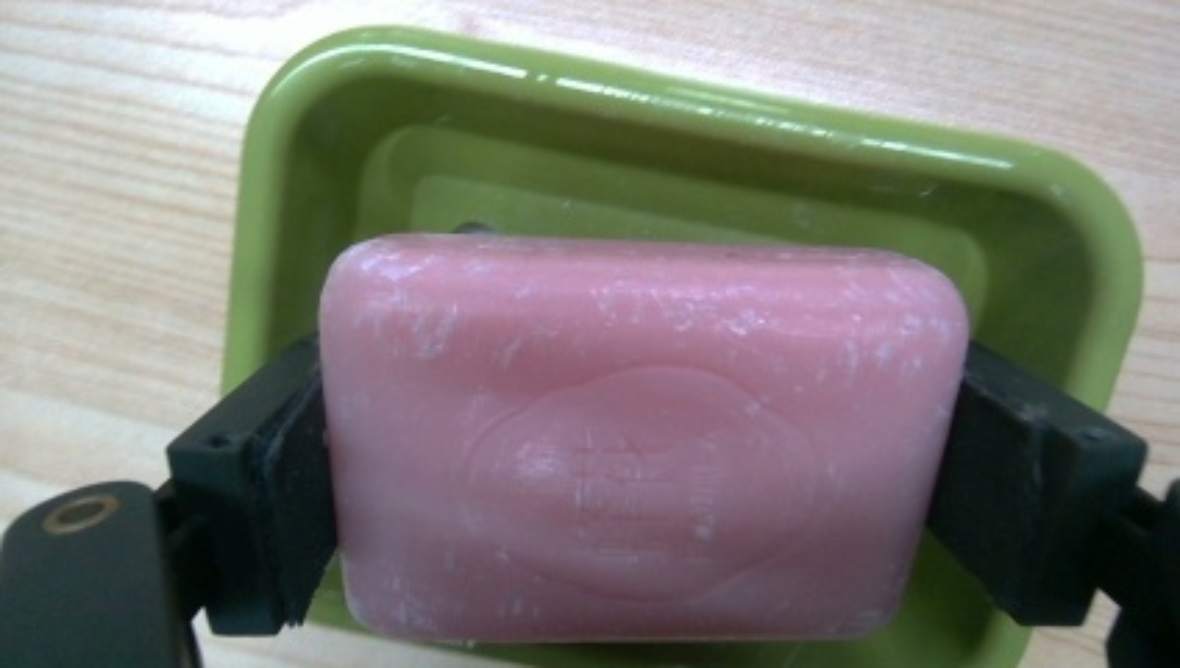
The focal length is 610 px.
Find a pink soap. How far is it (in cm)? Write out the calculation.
Location: (641, 418)
Opposite edges: (333, 433), (940, 453)
Size in the image = √((940 - 333)² + (453 - 433)²) = 607 px
Actual size ≈ 7.1 cm
Distance = focal length · actual size / size in the image = 610 · 7.1 / 607 = 7.1 cm
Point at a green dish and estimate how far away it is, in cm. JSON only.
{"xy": [424, 132], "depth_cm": 10.2}
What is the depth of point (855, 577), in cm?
7.5
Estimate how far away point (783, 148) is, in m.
0.081
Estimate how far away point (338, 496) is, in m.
0.072
